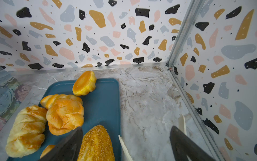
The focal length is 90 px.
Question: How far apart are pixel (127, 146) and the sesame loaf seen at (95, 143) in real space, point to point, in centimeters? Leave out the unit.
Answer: 9.0

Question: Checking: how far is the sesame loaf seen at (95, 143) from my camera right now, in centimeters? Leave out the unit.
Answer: 19.5

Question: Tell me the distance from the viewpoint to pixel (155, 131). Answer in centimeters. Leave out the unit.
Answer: 26.4

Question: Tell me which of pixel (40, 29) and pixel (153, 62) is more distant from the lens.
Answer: pixel (153, 62)

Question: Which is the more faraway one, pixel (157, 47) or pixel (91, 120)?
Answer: pixel (157, 47)

